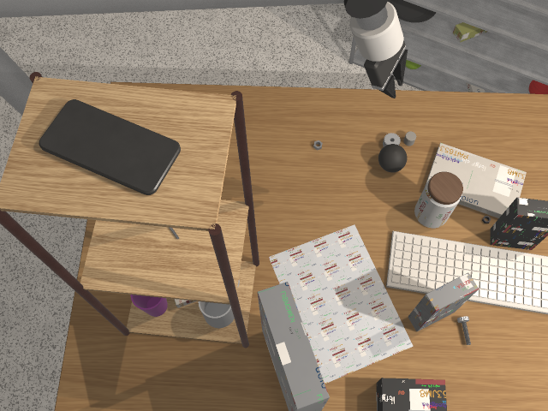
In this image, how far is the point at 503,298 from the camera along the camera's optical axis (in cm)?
128.5

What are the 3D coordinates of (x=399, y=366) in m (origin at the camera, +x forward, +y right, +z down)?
(1.247, 0.260, 0.334)

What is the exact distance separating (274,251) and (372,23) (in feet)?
2.00

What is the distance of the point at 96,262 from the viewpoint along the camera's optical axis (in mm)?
1002

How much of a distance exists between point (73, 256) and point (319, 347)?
114.1 cm

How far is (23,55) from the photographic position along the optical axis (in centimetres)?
243.8

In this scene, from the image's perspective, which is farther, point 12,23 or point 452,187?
point 12,23

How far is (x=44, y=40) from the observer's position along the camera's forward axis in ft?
8.09

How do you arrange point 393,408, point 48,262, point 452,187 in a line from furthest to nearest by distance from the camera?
point 452,187 > point 393,408 > point 48,262

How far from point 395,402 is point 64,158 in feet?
2.53

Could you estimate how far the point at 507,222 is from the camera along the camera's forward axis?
4.104 ft

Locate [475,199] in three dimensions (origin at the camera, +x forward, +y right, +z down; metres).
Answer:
(1.374, 0.462, -0.013)

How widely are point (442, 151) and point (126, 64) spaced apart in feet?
4.78

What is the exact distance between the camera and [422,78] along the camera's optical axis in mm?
2365

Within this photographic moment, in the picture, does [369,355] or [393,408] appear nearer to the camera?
[393,408]

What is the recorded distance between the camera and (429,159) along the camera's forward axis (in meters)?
1.44

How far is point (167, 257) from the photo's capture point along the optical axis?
3.296ft
